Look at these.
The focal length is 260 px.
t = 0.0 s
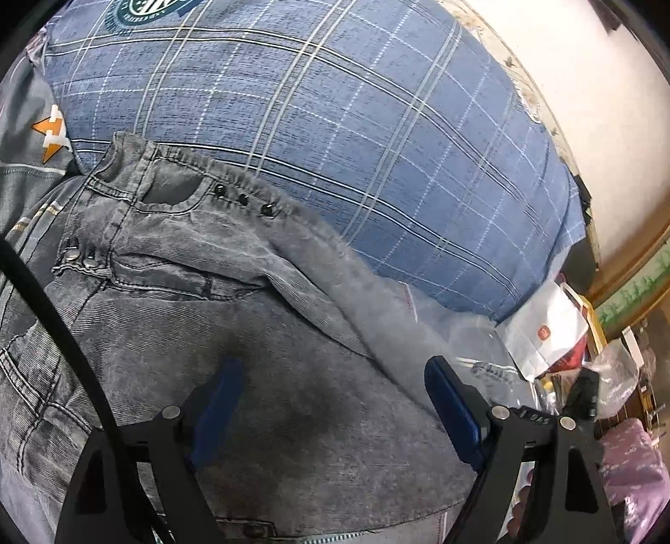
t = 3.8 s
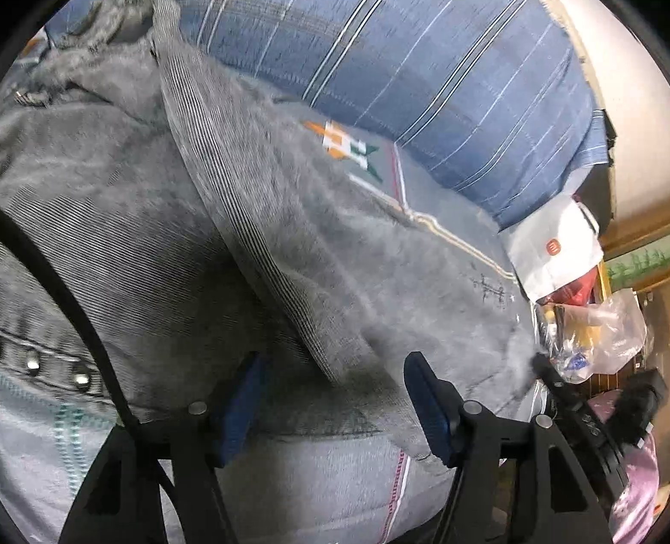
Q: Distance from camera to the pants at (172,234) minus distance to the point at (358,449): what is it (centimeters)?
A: -4.1 cm
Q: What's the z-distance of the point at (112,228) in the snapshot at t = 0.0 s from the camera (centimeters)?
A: 16.6 cm
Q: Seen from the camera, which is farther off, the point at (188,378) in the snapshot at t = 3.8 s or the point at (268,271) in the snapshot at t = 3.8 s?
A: the point at (268,271) in the snapshot at t = 3.8 s
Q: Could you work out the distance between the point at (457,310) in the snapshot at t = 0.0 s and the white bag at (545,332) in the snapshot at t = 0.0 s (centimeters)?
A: 24.6 cm
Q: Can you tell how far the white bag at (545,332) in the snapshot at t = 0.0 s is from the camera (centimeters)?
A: 45.9 cm
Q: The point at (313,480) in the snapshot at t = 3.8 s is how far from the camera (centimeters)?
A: 13.0 cm
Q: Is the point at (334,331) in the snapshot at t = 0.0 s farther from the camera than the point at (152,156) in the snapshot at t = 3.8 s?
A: yes
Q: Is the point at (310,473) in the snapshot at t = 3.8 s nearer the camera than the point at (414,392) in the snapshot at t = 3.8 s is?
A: no
